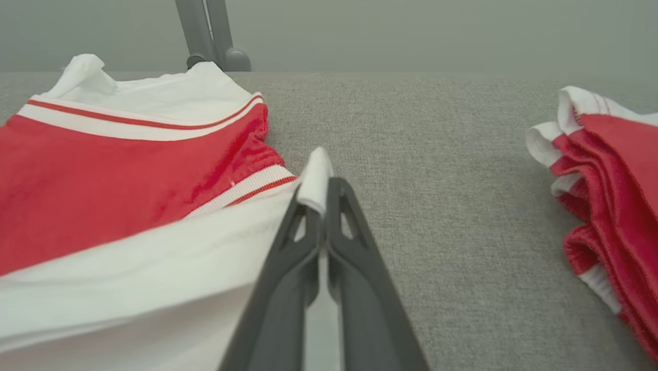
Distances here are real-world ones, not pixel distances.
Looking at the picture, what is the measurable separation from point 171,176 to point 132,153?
0.034 m

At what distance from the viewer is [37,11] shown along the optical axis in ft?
1.825

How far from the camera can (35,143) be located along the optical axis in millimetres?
206

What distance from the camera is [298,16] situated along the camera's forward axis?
22.43 inches

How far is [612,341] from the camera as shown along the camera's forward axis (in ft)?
0.513

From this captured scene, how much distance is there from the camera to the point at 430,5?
0.549 m

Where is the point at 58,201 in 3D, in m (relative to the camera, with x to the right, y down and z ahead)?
(-0.134, 0.008, 0.186)

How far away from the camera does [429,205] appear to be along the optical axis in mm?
201

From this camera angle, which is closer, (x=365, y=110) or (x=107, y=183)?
(x=107, y=183)

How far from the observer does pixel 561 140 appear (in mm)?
181

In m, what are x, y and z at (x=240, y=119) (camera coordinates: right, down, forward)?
(-0.052, -0.039, 0.227)

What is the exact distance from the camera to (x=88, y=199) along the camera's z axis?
0.189 metres

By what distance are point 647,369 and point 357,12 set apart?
0.529m

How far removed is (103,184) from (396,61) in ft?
1.694

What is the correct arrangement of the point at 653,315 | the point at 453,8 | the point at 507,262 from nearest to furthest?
the point at 653,315 < the point at 507,262 < the point at 453,8

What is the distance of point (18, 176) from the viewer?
0.619 ft

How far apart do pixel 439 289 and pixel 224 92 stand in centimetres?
19.0

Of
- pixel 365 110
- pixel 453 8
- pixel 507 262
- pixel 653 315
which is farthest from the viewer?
pixel 453 8

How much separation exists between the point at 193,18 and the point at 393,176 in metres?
0.497

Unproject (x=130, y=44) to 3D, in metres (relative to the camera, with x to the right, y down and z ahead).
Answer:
(-0.319, -0.227, 0.595)

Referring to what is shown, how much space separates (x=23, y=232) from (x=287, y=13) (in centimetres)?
49.0

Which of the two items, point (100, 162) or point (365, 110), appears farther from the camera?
point (365, 110)

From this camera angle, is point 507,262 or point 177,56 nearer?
point 507,262
